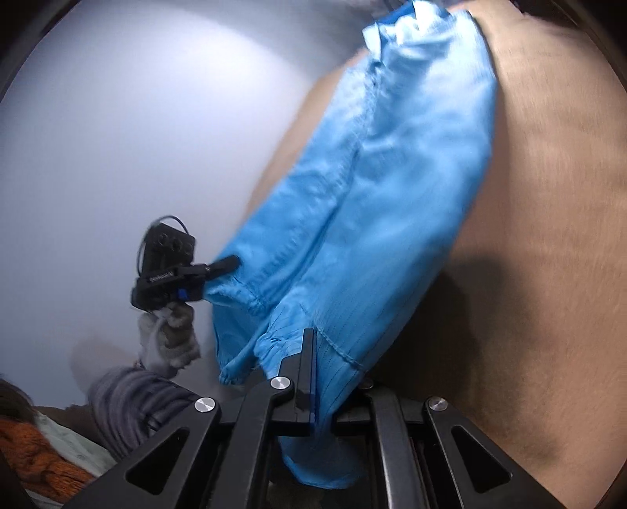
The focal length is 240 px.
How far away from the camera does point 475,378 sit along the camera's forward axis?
10.4cm

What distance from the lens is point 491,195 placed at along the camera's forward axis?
5.01 inches

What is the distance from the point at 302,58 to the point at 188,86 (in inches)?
15.37

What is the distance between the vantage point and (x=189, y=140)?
52.2 cm

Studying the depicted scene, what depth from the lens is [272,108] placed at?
61.1 cm

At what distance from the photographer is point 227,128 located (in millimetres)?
565

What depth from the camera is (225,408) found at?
0.071 metres

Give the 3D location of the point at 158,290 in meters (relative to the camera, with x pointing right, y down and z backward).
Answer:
(-0.204, 0.032, -0.282)

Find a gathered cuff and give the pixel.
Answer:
(270, 343)

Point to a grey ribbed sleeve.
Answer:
(129, 403)

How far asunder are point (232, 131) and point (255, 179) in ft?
0.507

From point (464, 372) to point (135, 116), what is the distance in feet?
2.529

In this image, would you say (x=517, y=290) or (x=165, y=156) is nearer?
(x=517, y=290)

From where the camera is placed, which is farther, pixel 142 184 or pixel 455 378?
pixel 142 184

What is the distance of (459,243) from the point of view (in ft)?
0.461

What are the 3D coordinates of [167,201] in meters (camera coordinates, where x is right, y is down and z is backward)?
(-0.363, -0.165, -0.531)

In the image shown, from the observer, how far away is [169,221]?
0.542 m

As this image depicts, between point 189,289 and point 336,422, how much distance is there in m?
0.276
